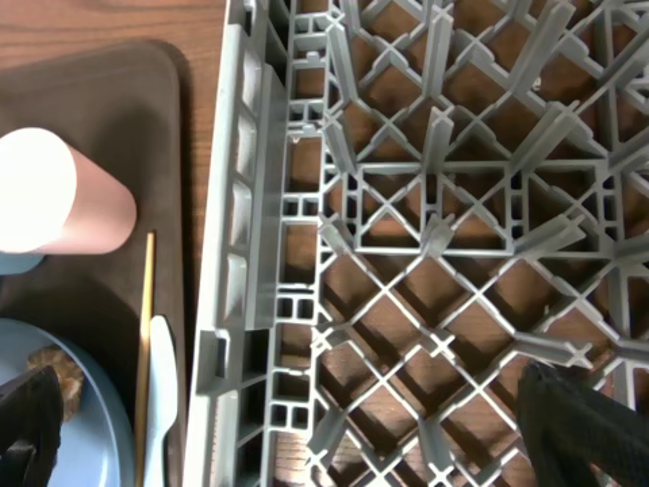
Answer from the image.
The range from the camera to the spot at pixel x=536, y=210 is 274 millimetres.
The depth of the spot at pixel x=404, y=158 is 294 millimetres.
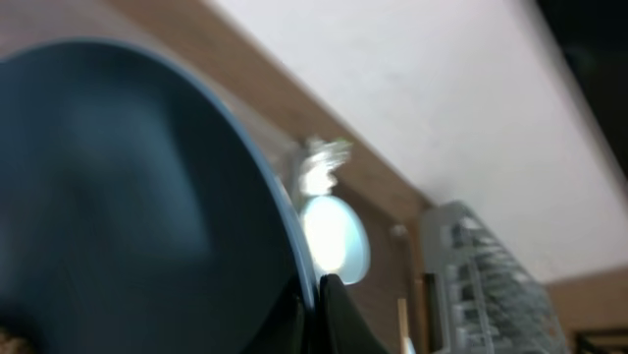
The range from the camera to the spot at pixel x=356, y=137 is 707 millimetres.
The depth of the spot at pixel x=558, y=101 is 606 millimetres.
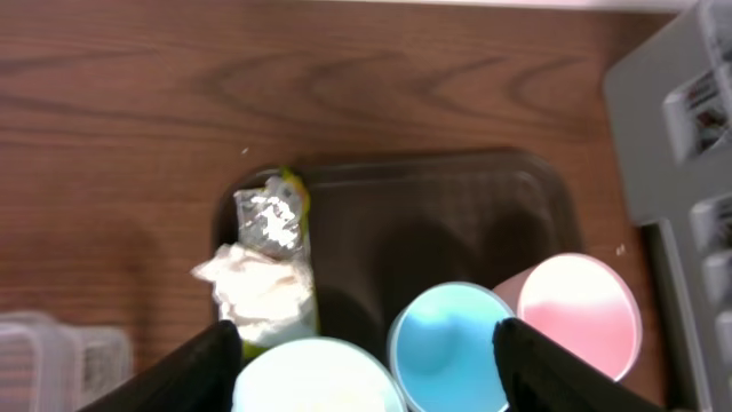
The range from the camera to the spot at pixel x=518, y=388 is 83 millimetres.
The depth of the spot at pixel x=192, y=133 is 319 millimetres.
